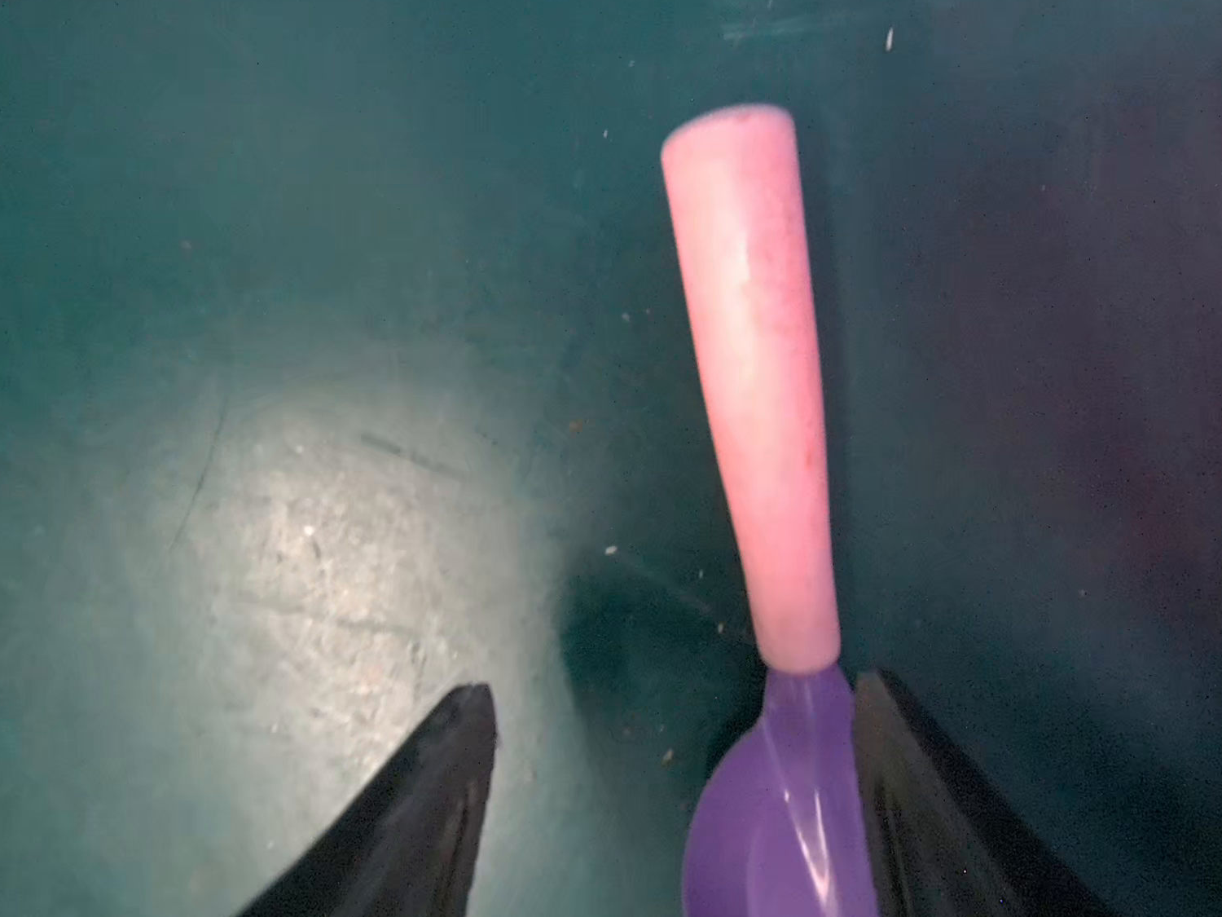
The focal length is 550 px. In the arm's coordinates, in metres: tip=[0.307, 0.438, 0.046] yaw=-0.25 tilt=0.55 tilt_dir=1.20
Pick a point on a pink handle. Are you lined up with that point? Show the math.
Pink handle: pixel (755, 389)
Spot straight below the gripper: (661, 675)
Gap right in the image ~ 0.015 m
Gap up in the image ~ 0.056 m
Image right, in the arm's axes = (cos(yaw), sin(yaw)) = (cos(-0.25), sin(-0.25)) = (0.969, -0.247)
Image up, in the arm's axes = (-sin(yaw), cos(yaw)) = (0.247, 0.969)
Move = gap right * image right + gap up * image up = 0.015 * (0.969, -0.247) + 0.056 * (0.247, 0.969) = (0.028, 0.051) m
New position = tip + move = (0.307, 0.438) + (0.028, 0.051) = (0.335, 0.489) m
Length of the move = sqrt(0.028**2 + 0.051**2) = 0.058 m
Lined up (within 0.02 m)? 0.058 >= 0.02, so no
